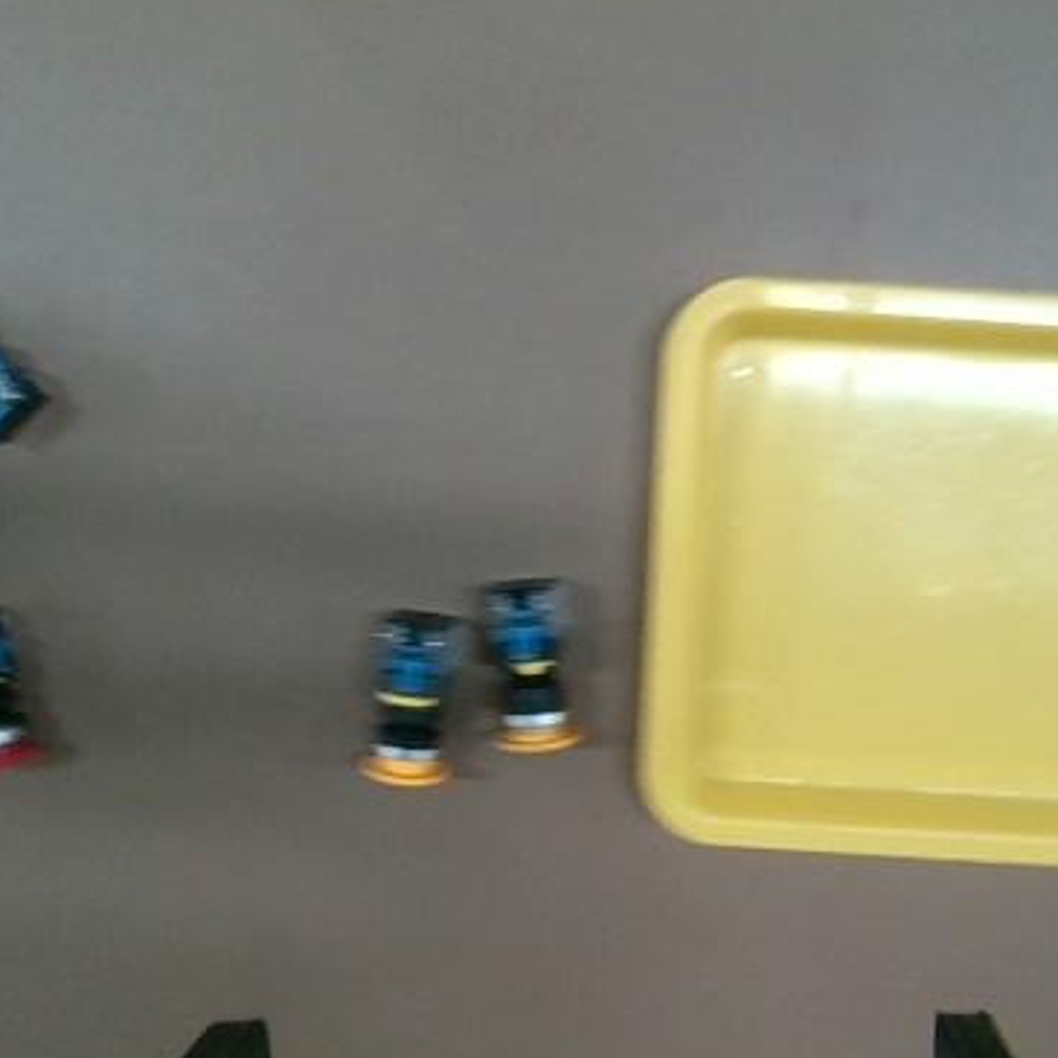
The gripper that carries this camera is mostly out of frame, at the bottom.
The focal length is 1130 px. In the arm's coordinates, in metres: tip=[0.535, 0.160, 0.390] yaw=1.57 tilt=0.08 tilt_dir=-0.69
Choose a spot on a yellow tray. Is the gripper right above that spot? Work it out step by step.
Yellow tray: pixel (1015, 568)
Spot straight below the gripper: (686, 614)
Error right in the image ≈ 0.157 m
Error up in the image ≈ 0.016 m
Image right, in the arm's axes = (cos(yaw), sin(yaw)) = (cos(1.57), sin(1.57)) = (0.001, 1.000)
Image up, in the arm's axes = (-sin(yaw), cos(yaw)) = (-1.000, 0.001)
Move = error right · image right + error up · image up = 0.157 · (0.001, 1.000) + 0.016 · (-1.000, 0.001) = (-0.016, 0.157) m
New position = tip + move = (0.535, 0.160) + (-0.016, 0.157) = (0.519, 0.317) m
Distance to move = √((-0.016)² + 0.157²) = 0.158 m
Lined up (within 0.02 m)? 0.158 ≥ 0.02, so no
